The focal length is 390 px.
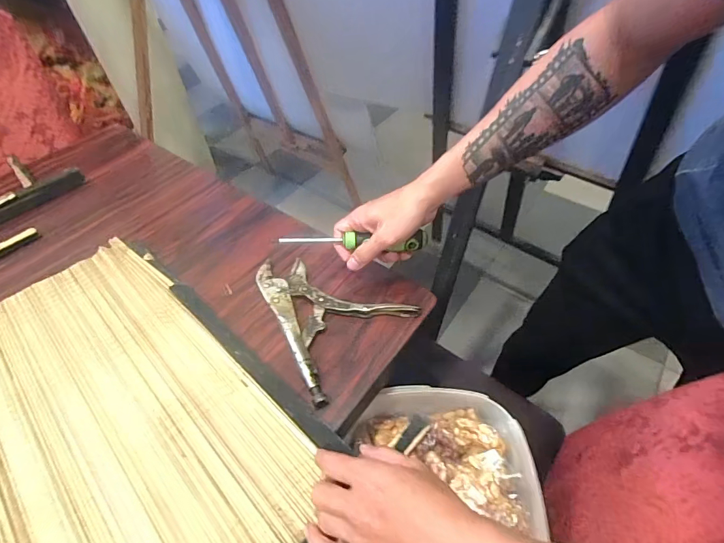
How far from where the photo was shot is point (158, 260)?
0.572 metres

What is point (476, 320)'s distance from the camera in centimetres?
137.8

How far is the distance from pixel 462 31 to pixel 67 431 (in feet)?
2.901

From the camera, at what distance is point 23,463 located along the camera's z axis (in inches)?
15.42

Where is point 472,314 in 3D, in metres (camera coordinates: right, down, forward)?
(0.395, 0.155, 1.389)

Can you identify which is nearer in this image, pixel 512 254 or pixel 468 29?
pixel 468 29

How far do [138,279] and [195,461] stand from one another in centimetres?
26.9

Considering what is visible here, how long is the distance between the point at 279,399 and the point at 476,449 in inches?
9.75

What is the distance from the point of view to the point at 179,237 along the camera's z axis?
0.613 meters

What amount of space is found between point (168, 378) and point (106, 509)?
0.425ft

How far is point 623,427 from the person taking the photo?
0.474m

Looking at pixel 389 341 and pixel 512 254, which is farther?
pixel 512 254

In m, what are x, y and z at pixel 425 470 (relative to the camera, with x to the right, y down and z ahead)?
(0.049, 0.152, 0.297)

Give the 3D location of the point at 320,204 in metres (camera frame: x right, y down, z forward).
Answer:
(-0.184, -0.294, 1.713)

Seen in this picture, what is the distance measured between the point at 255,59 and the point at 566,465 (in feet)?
4.445

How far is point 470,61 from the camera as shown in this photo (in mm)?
804

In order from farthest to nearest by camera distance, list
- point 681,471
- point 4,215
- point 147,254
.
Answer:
1. point 4,215
2. point 147,254
3. point 681,471

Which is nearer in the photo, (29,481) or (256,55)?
(29,481)

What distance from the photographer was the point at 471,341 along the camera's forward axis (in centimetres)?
134.5

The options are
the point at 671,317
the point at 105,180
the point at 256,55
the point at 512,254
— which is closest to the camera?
the point at 671,317

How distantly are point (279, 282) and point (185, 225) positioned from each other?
232mm

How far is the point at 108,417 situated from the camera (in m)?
0.418

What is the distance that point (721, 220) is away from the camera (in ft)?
1.213
